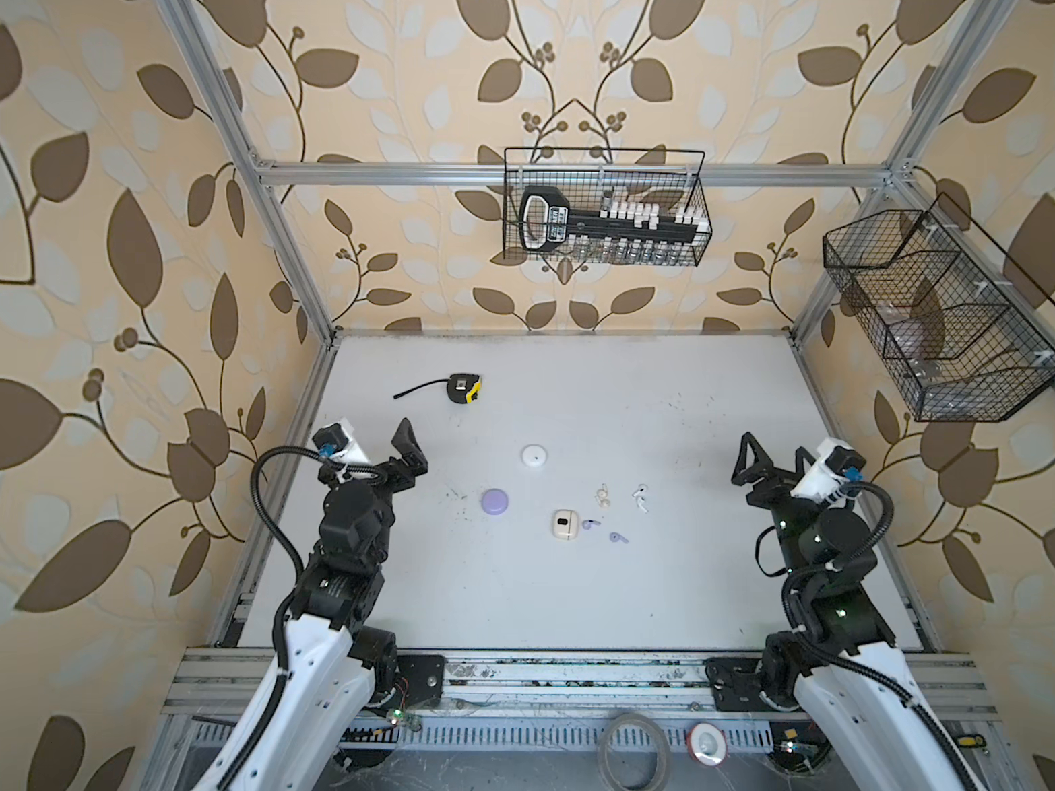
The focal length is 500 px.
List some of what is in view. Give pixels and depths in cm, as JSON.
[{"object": "black yellow tape measure", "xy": [460, 388], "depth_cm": 107.7}, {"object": "grey tape roll", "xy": [610, 728], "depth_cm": 72.7}, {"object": "purple round earbud case", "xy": [494, 501], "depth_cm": 94.0}]
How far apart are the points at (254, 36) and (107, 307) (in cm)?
48.7
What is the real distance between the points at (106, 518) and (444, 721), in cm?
53.5
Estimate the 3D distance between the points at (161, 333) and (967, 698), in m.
1.312
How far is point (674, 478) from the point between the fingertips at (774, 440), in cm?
26.4
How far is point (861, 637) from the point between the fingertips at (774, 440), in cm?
27.6
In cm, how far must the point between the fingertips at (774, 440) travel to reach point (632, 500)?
29.5
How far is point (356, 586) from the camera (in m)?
0.563
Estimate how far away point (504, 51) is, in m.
0.795
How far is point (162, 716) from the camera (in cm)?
73.1
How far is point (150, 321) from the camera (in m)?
0.706
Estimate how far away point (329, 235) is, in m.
1.050
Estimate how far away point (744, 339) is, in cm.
123.2
